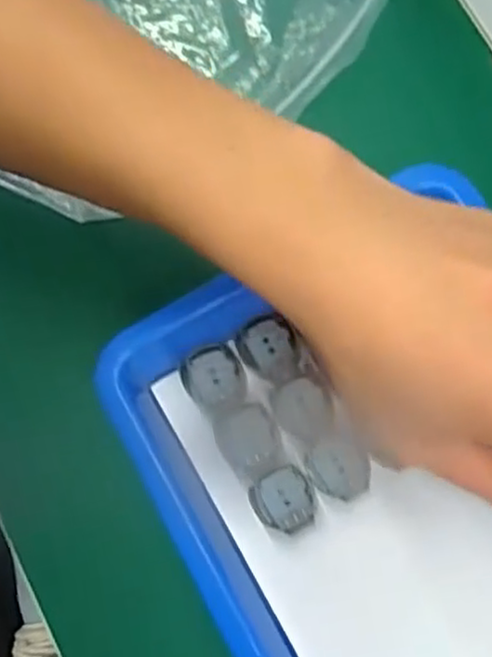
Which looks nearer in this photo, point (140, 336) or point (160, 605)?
point (140, 336)

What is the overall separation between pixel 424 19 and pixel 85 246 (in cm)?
19.5

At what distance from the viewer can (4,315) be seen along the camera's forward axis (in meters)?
0.364

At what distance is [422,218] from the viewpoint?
0.692 ft

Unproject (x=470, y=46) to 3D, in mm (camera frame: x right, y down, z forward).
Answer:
(109, -129, 343)

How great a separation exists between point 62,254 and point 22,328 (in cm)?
4.1

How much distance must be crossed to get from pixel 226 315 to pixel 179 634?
16.0 cm

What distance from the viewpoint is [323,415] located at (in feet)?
0.914

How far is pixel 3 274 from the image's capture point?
36.3 cm

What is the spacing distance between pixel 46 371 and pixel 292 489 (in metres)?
0.155

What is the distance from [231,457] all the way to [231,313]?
6.0cm

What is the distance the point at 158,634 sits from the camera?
0.323 metres

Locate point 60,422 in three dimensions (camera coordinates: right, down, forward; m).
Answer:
(-0.091, 0.052, 0.361)

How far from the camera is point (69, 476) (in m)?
0.355

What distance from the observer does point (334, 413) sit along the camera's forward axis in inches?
10.98

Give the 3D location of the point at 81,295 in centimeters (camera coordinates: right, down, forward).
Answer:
(-7.9, -1.2, 37.0)

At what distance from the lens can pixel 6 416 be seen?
0.358 meters

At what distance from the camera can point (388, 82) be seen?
36.2 centimetres

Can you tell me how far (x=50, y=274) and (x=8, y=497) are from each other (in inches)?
4.42
